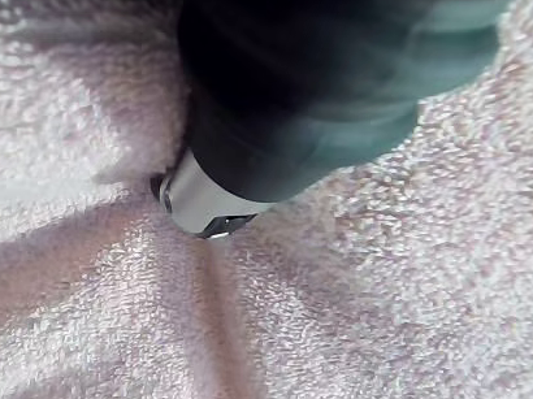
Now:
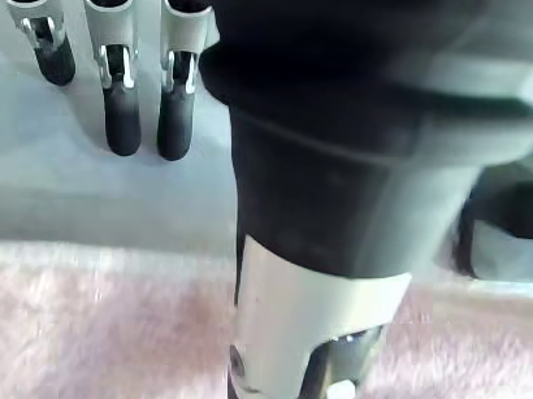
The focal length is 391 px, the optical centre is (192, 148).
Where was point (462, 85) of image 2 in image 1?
moved
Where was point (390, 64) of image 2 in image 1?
on the gripper
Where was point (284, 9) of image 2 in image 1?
on the gripper
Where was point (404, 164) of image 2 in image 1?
moved
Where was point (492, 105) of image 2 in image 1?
on the gripper
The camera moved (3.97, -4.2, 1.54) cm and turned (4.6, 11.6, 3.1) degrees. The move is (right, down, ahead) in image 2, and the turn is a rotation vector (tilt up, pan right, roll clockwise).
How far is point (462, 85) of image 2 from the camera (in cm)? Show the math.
Match in image 1: it moved, so can't triangulate
Estimated depth ≈ 4.4 cm
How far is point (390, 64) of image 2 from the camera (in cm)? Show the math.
Match in image 1: it moves with the camera, so can't triangulate
Estimated depth ≈ 4.3 cm
